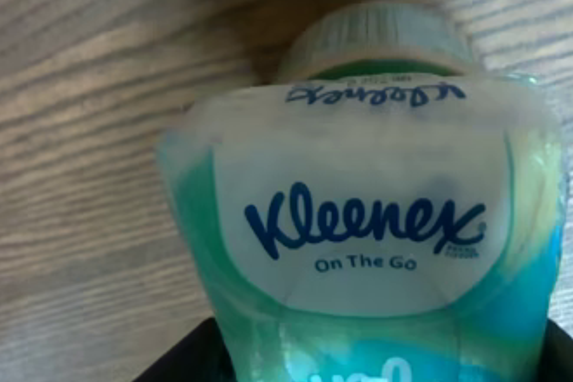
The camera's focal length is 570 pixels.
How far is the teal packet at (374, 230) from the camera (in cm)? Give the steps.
Real size ~ 4.8 cm
Edges: (183, 232), (562, 230)
Size in pixels = sqrt((562 - 183)**2 + (232 - 230)**2) = 379 px
Distance from the camera = focal length * real size / size in pixels = 570 * 4.8 / 379 = 7.2 cm
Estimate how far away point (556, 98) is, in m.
0.179
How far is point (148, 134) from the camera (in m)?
0.188
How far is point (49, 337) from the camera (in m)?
0.231
